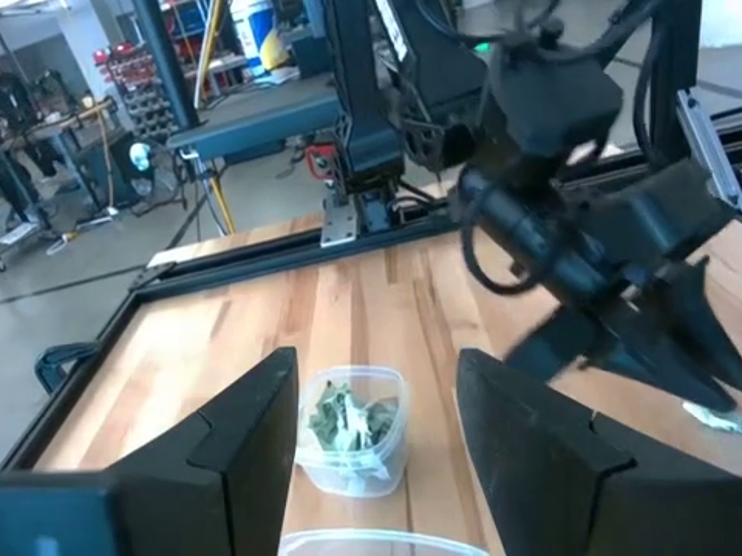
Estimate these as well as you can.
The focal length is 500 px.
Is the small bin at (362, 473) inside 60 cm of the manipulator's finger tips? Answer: Yep
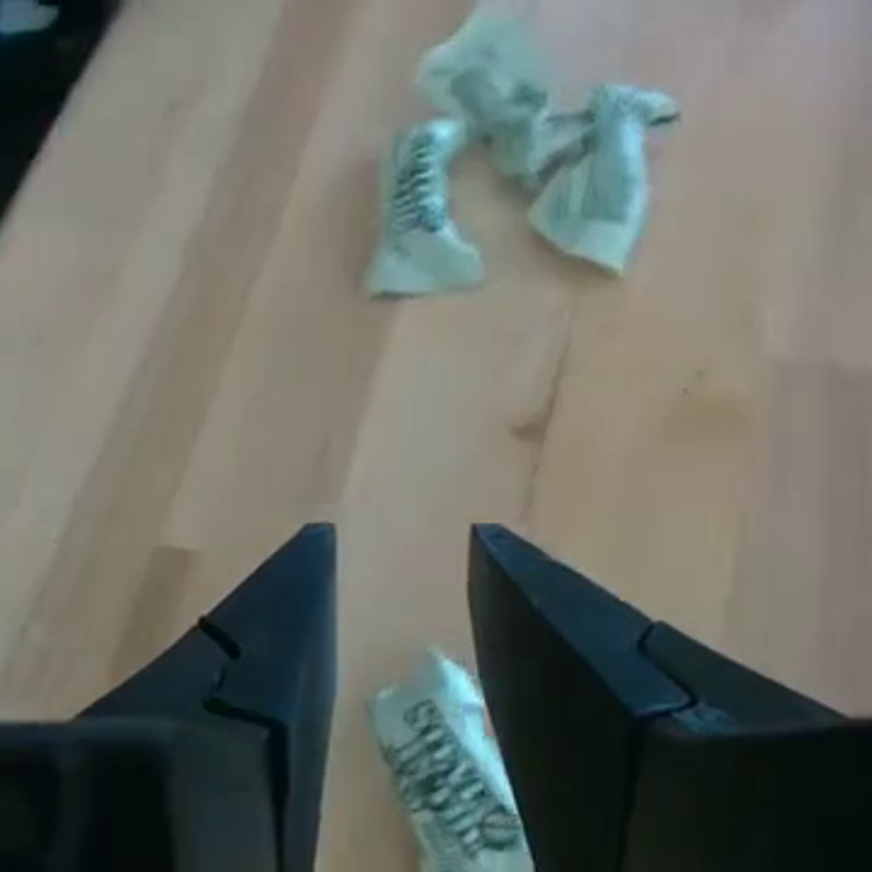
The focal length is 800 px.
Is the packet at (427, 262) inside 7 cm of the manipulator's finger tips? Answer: Nope
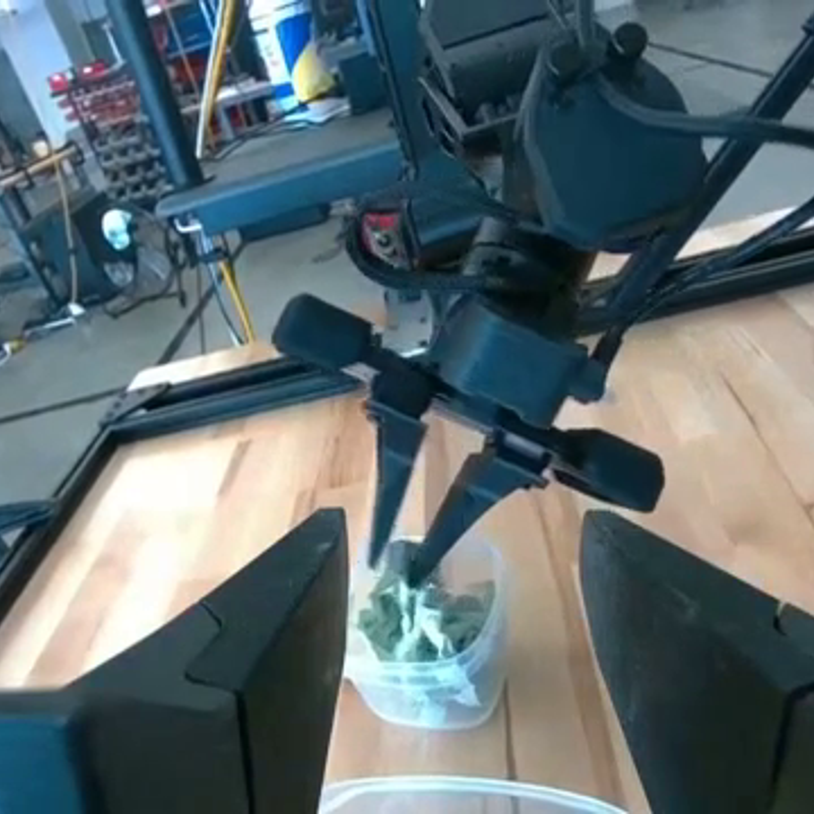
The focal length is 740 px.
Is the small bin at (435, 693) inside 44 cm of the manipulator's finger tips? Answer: Yep
